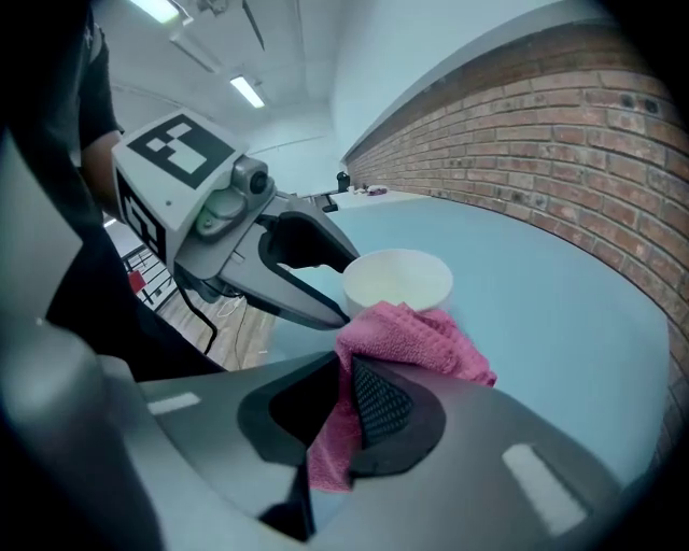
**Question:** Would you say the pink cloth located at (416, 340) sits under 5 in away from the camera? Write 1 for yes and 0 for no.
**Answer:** 1

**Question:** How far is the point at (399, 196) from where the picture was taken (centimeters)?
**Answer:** 108.2 cm

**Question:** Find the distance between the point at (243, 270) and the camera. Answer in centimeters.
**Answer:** 9.1 cm

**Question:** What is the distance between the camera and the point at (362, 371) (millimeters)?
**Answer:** 90 mm

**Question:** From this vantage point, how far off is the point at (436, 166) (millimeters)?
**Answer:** 803 mm

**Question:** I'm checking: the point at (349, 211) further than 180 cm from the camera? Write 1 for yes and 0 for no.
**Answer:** 0

